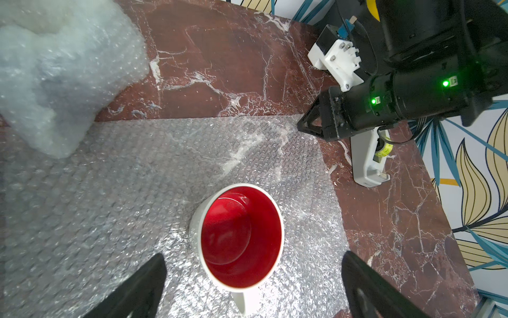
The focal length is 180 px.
<question>Seen from the wrist camera, is moving the white mug at (237, 225) toward the bubble wrap at (101, 208) a move to the right or to the left? Answer in JSON.</question>
<answer>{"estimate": "left"}</answer>
<question>Moving 20 cm along the pointing direction, do the gripper's fingertips overshoot the bubble wrap at (101, 208)? Answer in JSON.</question>
<answer>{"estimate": true}</answer>
<question>Will the fingertips go beyond the white mug at (237, 225) if the gripper is pushed forward 4 cm? Answer in JSON.</question>
<answer>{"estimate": false}</answer>
